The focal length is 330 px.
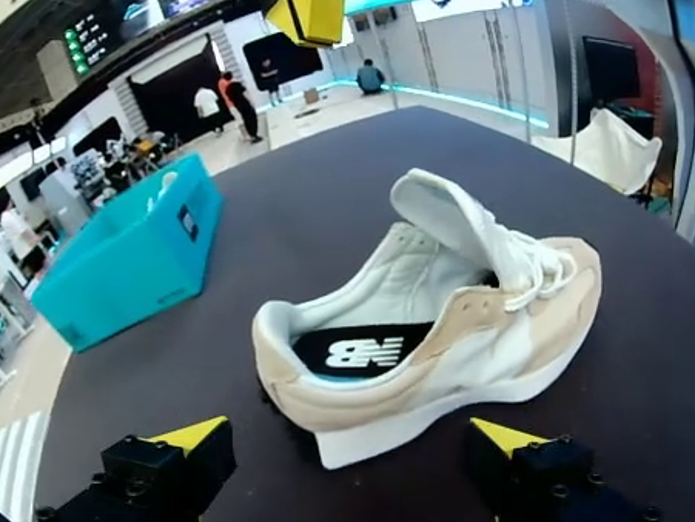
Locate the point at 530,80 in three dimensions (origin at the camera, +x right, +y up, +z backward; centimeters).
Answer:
(187.0, 194.5, -262.9)

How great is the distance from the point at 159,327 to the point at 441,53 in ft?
16.28

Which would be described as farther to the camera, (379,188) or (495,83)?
(495,83)

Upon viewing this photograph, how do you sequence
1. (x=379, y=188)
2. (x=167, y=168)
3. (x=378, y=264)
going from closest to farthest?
1. (x=378, y=264)
2. (x=379, y=188)
3. (x=167, y=168)

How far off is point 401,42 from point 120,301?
5.92m

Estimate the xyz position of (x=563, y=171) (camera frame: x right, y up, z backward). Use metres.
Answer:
(0.356, 0.160, -0.444)

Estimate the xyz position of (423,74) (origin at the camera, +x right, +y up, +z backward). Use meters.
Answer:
(1.211, 3.102, -4.646)

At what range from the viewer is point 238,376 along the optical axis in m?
0.30

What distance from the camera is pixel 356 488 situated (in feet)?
0.61

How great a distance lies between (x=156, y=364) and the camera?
0.34 m

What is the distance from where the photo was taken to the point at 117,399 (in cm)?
31.0

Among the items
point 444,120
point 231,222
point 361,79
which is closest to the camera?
point 231,222

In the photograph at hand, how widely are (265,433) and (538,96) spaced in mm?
3666

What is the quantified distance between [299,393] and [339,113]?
5.36 metres

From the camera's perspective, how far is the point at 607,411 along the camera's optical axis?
166 millimetres

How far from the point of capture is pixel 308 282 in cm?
38.3

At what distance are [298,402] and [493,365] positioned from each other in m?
0.12

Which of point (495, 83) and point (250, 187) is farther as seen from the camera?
point (495, 83)

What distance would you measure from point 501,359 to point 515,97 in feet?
12.71

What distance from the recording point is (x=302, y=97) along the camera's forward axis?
273.17 inches

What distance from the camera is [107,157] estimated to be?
515.9 centimetres

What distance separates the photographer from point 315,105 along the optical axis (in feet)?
20.08

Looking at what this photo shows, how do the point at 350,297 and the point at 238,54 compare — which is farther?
the point at 238,54
